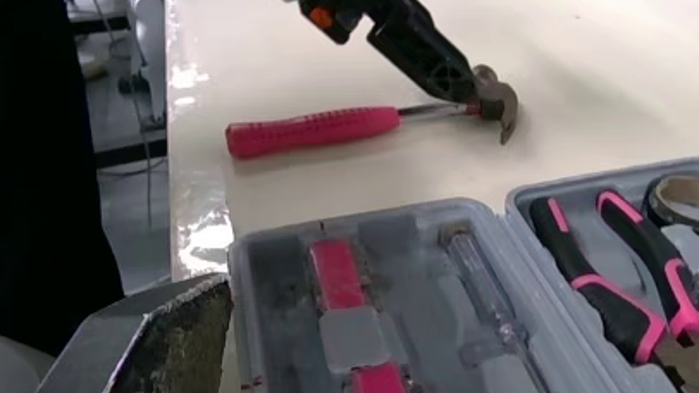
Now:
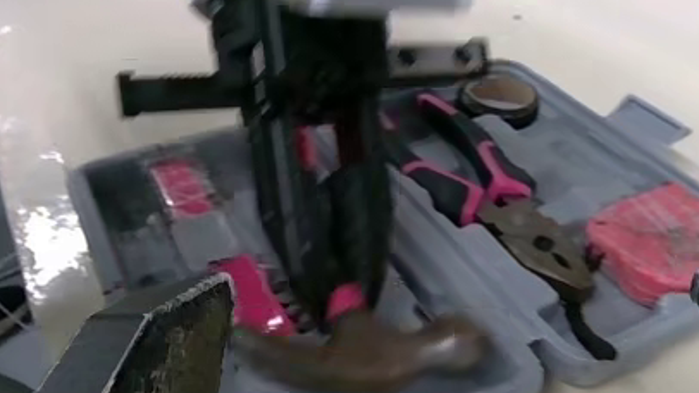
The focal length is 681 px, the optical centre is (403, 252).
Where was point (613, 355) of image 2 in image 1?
out of view
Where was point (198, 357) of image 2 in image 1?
on the gripper
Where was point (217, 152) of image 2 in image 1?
[379, 234]
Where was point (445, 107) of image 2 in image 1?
[629, 211]
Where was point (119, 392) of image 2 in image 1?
on the gripper
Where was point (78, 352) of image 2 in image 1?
on the gripper
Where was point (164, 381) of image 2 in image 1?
on the gripper
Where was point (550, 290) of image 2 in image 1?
out of view
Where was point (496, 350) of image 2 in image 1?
out of view
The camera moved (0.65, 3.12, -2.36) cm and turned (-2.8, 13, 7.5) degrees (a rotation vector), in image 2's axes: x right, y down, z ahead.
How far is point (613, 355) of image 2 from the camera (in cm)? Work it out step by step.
Same point in image 1: out of view, so can't triangulate
Estimated depth: about 22.6 cm
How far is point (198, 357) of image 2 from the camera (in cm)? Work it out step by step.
Same point in image 1: it moves with the camera, so can't triangulate
Estimated depth: about 8.8 cm
